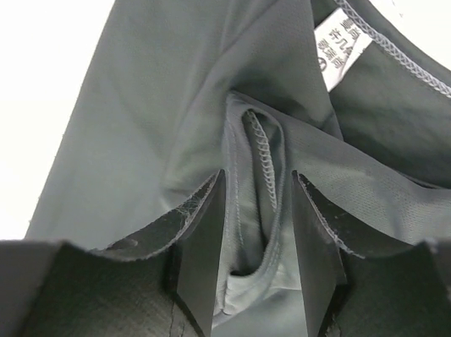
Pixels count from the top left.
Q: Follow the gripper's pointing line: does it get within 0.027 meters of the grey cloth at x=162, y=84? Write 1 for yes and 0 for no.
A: 0
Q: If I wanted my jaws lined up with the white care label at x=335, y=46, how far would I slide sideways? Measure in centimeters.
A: 3.6 centimeters to the right
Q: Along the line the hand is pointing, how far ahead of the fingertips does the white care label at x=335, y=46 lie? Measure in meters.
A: 0.046 meters
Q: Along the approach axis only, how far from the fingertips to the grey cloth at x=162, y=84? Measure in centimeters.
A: 6.2 centimeters
